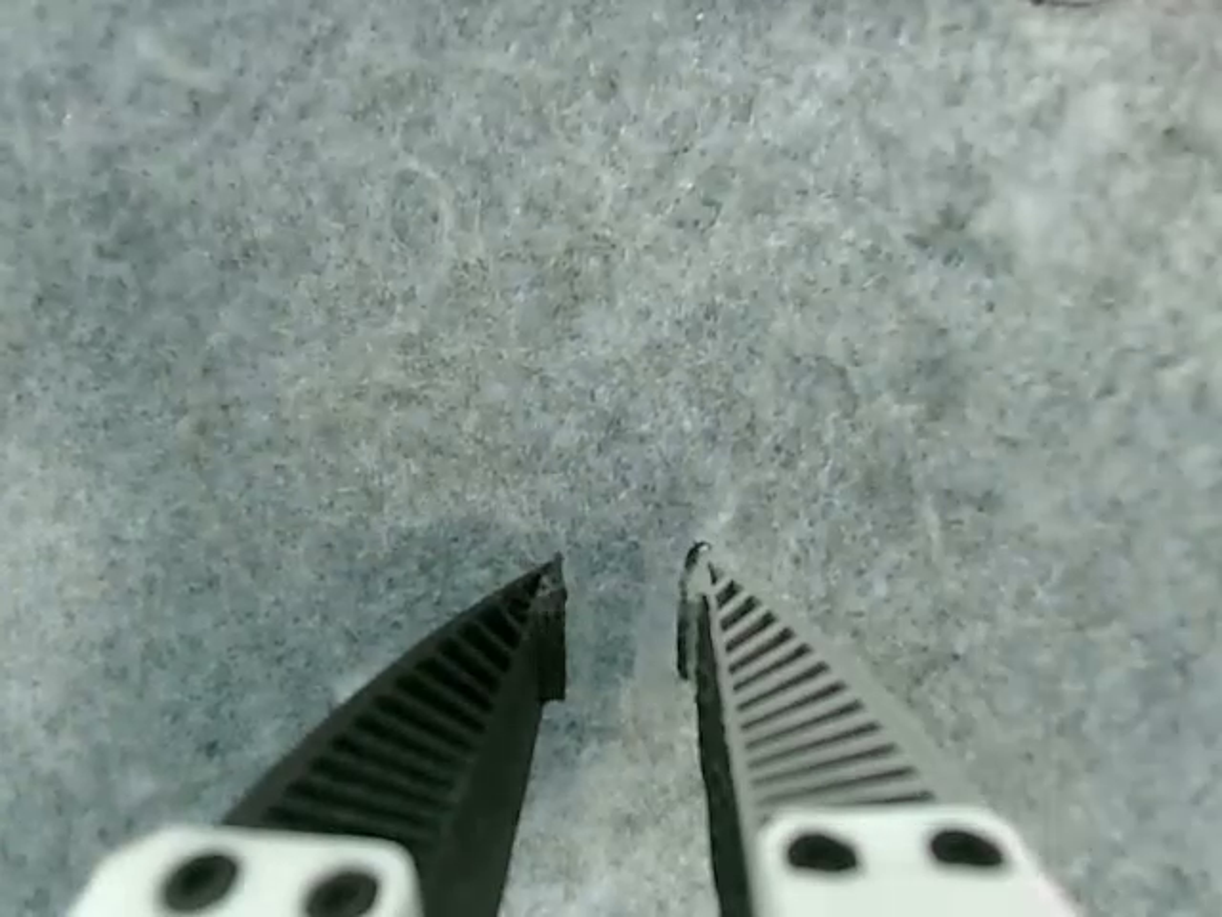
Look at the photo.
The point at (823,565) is 0.000 metres above the floor.
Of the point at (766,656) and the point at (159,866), the point at (159,866) is higher.
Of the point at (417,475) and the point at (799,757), the point at (417,475) is lower.
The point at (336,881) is 0.071 metres above the floor.
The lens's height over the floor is 0.134 metres.
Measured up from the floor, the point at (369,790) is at 0.057 metres.
